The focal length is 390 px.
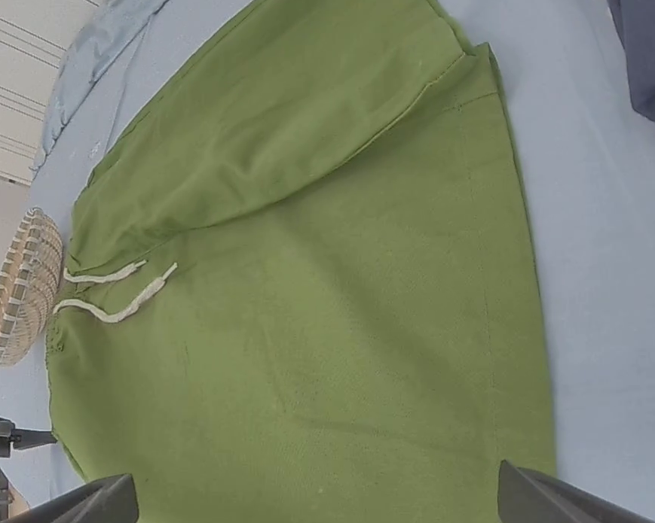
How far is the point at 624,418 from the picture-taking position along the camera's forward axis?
108mm

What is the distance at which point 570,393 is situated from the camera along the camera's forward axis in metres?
0.12

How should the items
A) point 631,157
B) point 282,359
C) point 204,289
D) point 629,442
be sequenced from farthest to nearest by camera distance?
point 204,289 > point 282,359 > point 631,157 > point 629,442

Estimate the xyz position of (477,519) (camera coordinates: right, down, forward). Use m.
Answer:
(0.056, 0.094, 0.121)

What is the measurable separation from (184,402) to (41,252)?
0.42 m

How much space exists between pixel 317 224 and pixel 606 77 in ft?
0.51

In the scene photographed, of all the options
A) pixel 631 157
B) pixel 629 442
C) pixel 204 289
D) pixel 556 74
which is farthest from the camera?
pixel 204 289

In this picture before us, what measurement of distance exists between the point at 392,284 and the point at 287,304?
6.3 centimetres

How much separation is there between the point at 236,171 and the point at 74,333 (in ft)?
0.89

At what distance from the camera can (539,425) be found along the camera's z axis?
12.2cm

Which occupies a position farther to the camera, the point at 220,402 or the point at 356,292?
the point at 220,402

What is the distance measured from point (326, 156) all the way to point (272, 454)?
0.519 feet

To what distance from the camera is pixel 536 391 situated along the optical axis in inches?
5.00

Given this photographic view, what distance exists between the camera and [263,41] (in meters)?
0.29

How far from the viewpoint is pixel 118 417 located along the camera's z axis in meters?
0.28

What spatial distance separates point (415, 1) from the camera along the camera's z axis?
21.4 cm

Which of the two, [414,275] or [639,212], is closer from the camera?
[639,212]

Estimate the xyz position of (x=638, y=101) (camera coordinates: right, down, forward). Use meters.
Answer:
(0.110, -0.058, 0.111)

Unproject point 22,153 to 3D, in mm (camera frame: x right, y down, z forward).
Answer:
(-1685, -627, 1780)

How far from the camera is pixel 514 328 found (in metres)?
0.14

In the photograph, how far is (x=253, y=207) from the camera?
0.777 ft

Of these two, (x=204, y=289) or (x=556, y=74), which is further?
(x=204, y=289)

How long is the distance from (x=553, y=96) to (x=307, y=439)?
194 millimetres
